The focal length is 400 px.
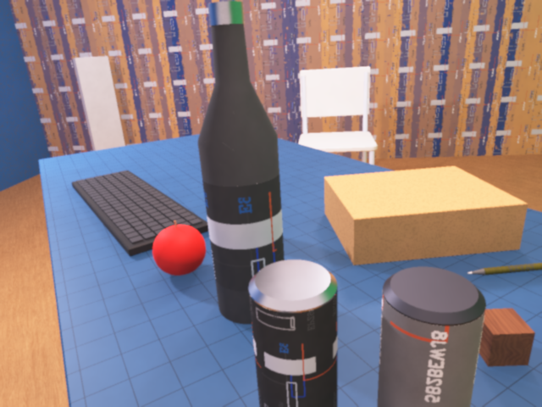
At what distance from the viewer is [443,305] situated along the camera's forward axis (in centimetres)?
20.3

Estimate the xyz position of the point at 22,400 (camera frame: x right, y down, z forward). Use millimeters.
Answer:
(-778, 617, 1239)

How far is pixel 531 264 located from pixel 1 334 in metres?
1.802

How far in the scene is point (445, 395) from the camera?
0.694ft

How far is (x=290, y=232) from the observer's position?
1.993ft

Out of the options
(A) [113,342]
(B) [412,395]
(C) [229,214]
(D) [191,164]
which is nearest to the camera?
(B) [412,395]

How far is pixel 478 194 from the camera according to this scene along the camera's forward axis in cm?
53.2

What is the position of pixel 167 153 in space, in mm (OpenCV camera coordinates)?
(-307, -149, 1172)

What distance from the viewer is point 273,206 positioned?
377 mm

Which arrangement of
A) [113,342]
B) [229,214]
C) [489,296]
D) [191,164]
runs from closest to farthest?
[229,214] < [113,342] < [489,296] < [191,164]

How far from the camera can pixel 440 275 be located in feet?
0.749

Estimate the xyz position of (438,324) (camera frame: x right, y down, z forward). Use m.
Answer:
(0.083, 0.060, 0.196)

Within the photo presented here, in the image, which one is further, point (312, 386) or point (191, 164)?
point (191, 164)

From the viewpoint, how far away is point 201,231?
62.2 centimetres

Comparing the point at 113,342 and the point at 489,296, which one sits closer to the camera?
the point at 113,342

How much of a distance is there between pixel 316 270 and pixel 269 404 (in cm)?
8.9

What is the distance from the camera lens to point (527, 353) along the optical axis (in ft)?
1.085

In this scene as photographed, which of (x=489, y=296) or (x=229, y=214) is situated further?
(x=489, y=296)

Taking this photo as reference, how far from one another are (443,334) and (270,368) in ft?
0.323

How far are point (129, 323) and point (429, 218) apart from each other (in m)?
0.371

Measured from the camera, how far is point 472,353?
0.677ft

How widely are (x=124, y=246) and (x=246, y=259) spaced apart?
0.899 ft

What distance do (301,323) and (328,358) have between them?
0.116ft
